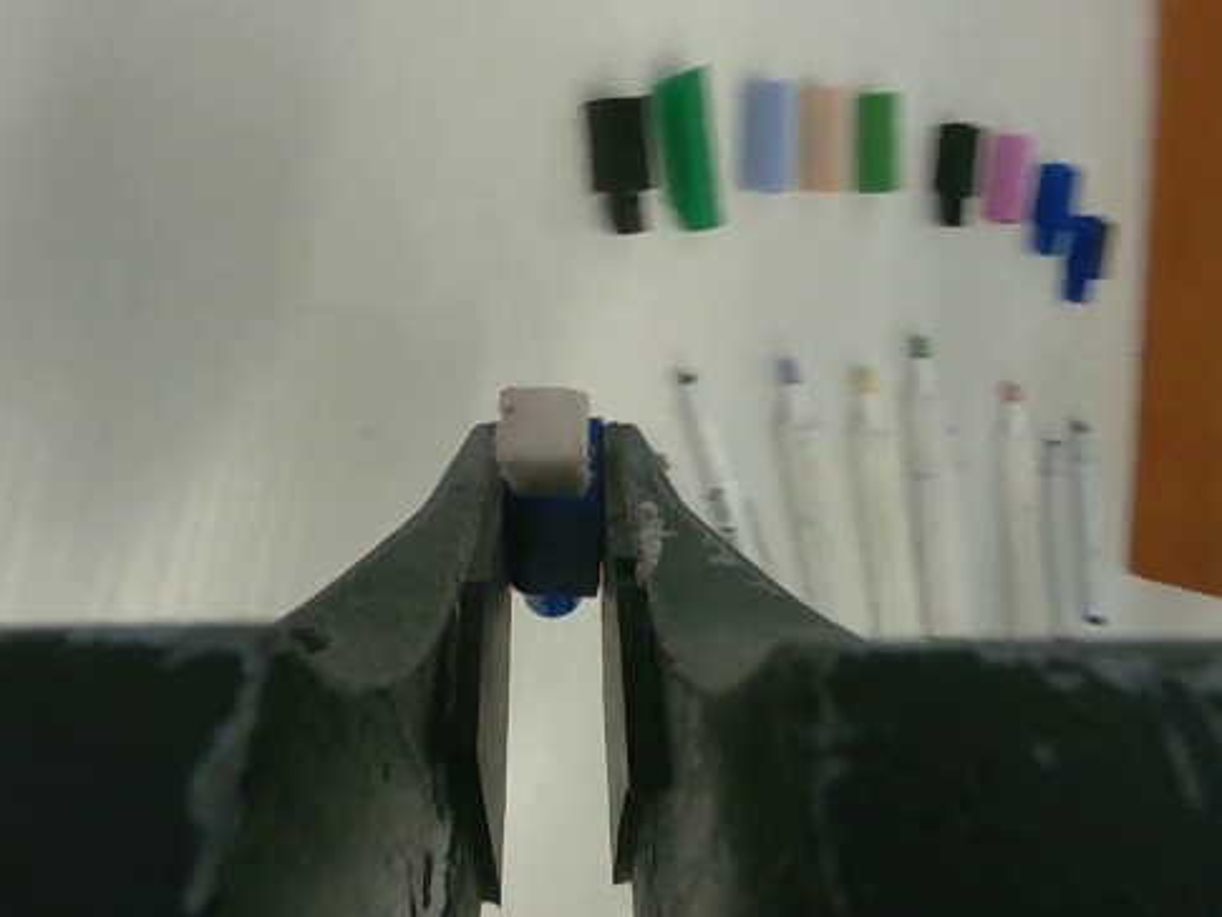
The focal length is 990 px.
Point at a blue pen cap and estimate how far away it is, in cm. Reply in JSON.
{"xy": [767, 94], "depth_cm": 27.1}
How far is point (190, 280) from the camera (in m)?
0.19
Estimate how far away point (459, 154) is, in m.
0.22
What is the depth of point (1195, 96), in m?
0.40
